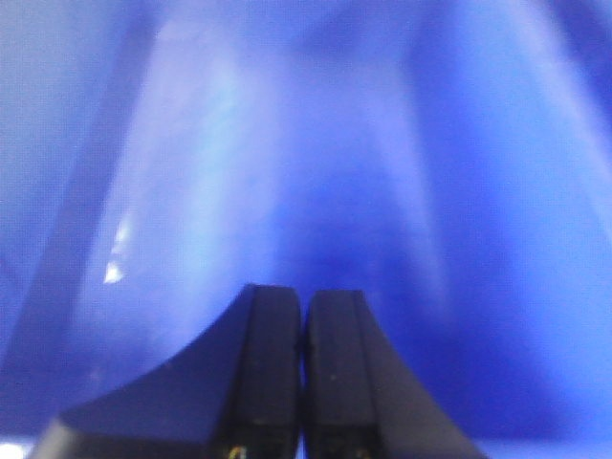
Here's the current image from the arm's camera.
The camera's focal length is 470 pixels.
From the viewpoint of this photo, the spot at <318, 64> is 52.7 cm away.
The camera is separated from the spot at <369, 338> by 9.3 cm.
Measured in 3D, the distance from the spot at <38, 117> to the spot at <149, 426> is 32.5 cm.
A straight line from the spot at <318, 64> to the spot at <444, 189> would be 21.7 cm long.
The segment joining the spot at <369, 338> and the spot at <145, 164> has a length of 35.1 cm.
Comparing the spot at <444, 189> with the spot at <38, 117>, the object at greater depth is the spot at <444, 189>.
Ranking the spot at <518, 204> and the spot at <145, 164> by depth, the farther comes out as the spot at <145, 164>.
The picture puts the spot at <149, 426> at a depth of 5.9 cm.
